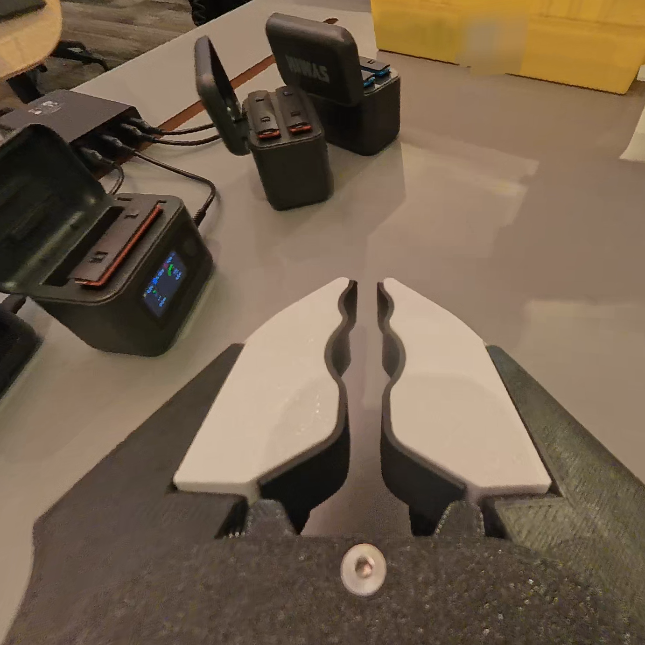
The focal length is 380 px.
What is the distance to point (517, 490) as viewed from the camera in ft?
0.20

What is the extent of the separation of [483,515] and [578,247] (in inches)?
8.56

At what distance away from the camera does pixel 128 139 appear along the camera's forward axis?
0.35m

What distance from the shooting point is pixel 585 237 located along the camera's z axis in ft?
0.71

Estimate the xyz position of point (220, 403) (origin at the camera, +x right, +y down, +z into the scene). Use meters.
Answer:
(-0.020, 0.016, 0.082)

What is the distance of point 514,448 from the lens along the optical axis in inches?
2.60

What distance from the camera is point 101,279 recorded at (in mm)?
177

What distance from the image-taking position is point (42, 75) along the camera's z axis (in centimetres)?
237.0

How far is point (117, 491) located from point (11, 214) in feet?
0.60

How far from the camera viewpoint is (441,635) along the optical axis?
0.04 metres

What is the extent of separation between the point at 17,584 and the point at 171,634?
16.3cm

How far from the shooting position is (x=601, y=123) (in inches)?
11.05

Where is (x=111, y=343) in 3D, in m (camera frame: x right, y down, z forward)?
(-0.103, 0.010, 0.207)

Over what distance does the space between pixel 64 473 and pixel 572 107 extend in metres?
0.44

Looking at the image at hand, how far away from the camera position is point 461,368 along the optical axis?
8.4cm

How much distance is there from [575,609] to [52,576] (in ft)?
0.23

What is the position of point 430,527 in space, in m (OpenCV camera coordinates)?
(0.044, 0.080, 0.145)
